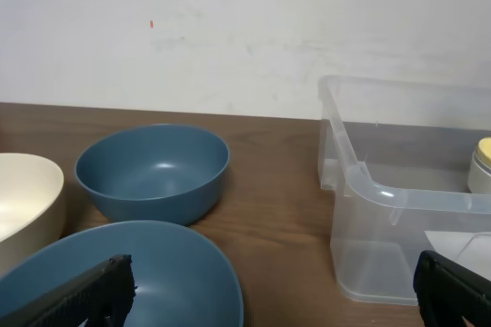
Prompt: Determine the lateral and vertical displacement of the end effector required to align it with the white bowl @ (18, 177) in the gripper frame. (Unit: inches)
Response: Left: 11.2 in, down: 3.5 in

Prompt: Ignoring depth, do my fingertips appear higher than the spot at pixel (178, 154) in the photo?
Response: No

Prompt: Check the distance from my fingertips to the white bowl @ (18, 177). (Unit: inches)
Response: 14.6 in

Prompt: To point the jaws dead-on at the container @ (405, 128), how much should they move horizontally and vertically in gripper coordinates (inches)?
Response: Right: 8.0 in, down: 2.9 in

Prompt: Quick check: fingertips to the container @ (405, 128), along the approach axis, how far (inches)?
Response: 13.7 in

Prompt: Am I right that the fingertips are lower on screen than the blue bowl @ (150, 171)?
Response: Yes

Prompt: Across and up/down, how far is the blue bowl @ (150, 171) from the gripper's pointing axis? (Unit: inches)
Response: Left: 6.3 in, down: 4.4 in

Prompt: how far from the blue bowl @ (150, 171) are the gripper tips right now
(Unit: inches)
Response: 13.6 in

